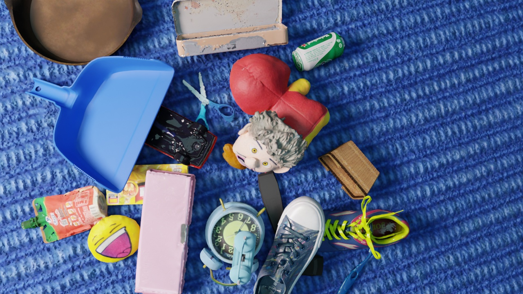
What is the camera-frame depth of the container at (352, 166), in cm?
74.9
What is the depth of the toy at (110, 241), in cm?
69.4
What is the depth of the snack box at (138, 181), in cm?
72.1
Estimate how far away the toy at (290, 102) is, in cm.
72.7
